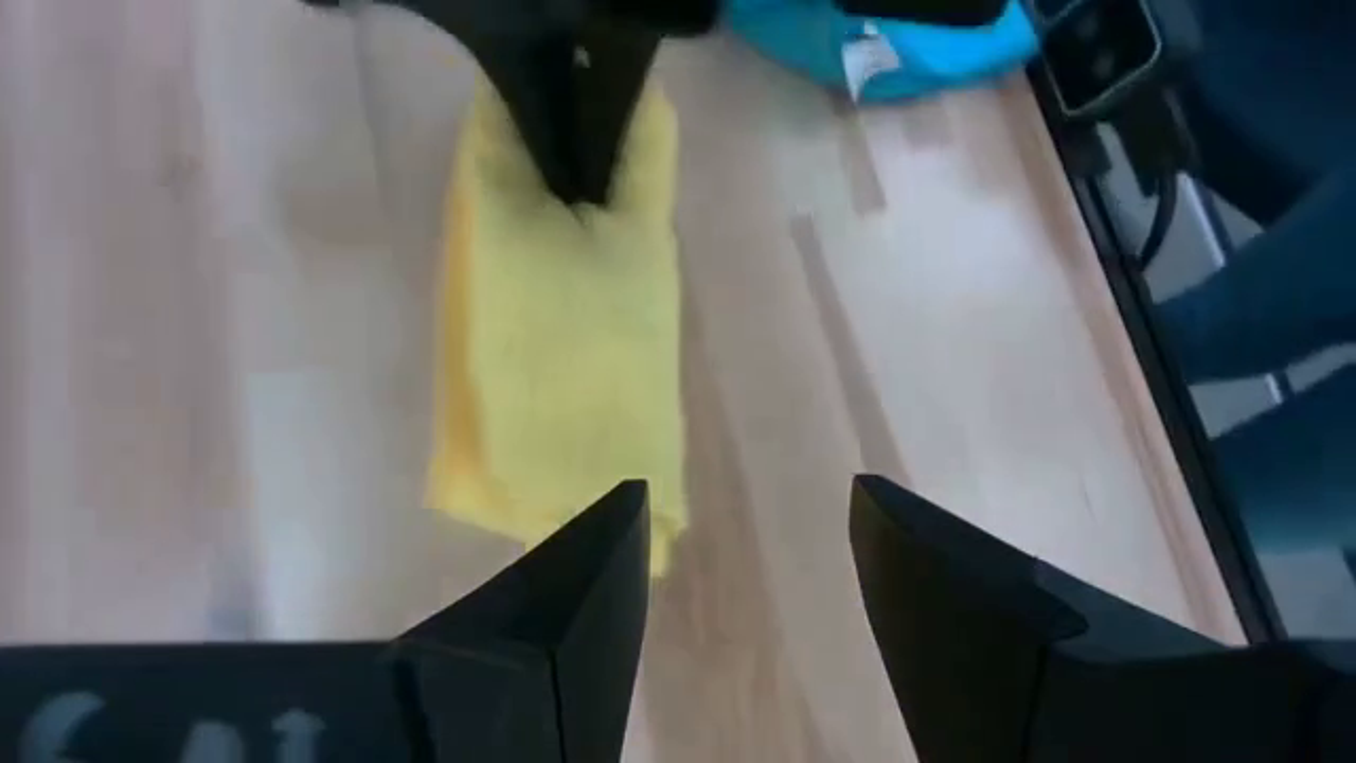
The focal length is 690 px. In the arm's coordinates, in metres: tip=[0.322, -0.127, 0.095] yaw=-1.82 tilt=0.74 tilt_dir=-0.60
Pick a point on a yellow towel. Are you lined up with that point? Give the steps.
Yellow towel: pixel (558, 410)
Where the gripper would land, going straight down: (620, 561)
Gap right in the image ≈ -0.022 m
Gap up in the image ≈ 0.039 m
Image right, in the arm's axes = (cos(yaw), sin(yaw)) = (cos(-1.82), sin(-1.82)) = (-0.247, -0.969)
Image up, in the arm's axes = (-sin(yaw), cos(yaw)) = (0.969, -0.247)
Move = gap right × image right + gap up × image up = -0.022 × (-0.247, -0.969) + 0.039 × (0.969, -0.247) = (0.043, 0.012) m
Goal = tip + move = (0.322, -0.127) + (0.043, 0.012) = (0.365, -0.115) m
Distance to move = √(0.043² + 0.012²) = 0.045 m
Lined up (within 0.02 m)? 0.045 ≥ 0.02, so no
